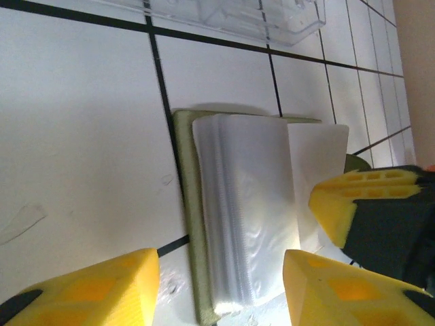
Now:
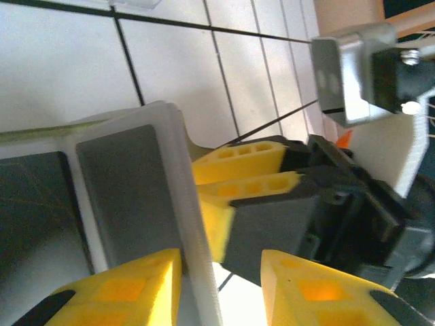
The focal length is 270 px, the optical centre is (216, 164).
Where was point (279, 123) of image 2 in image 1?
[370, 150]
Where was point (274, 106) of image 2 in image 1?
[366, 133]
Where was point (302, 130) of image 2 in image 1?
[388, 159]
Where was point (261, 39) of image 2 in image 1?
[358, 72]
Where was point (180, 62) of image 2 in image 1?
[305, 90]
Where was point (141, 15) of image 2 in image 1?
[284, 51]
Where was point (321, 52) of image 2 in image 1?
moved
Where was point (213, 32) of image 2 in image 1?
[325, 65]
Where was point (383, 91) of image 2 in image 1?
moved
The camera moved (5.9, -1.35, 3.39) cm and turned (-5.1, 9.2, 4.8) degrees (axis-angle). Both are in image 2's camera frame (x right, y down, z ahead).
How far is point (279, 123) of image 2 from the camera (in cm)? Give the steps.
Same point in image 1: (370, 150)
Lens distortion: small
Without the rotation = (370, 150) rotated by (5.1, -9.2, -4.8) degrees = (316, 117)
Shift in x = 316 - 279 = 37 px
Pixels from centre = 316 - 216 = 100 px
Depth = (focal length × move right - pixels from centre × move ahead) / shift = (270 × 5.9 - 100 × 3.39) / 37 = (1593 - 339) / 37 = 1254 / 37 = 33.9 cm
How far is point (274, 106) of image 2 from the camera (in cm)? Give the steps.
Same point in image 1: (366, 133)
Lens distortion: small
Without the rotation = (366, 133) rotated by (5.1, -9.2, -4.8) degrees = (312, 101)
Shift in x = 312 - 274 = 38 px
Pixels from centre = 312 - 216 = 96 px
Depth = (focal length × move right - pixels from centre × move ahead) / shift = (270 × 5.9 - 96 × 3.39) / 38 = (1593 - 325.44) / 38 = 1267.56 / 38 = 33.4 cm
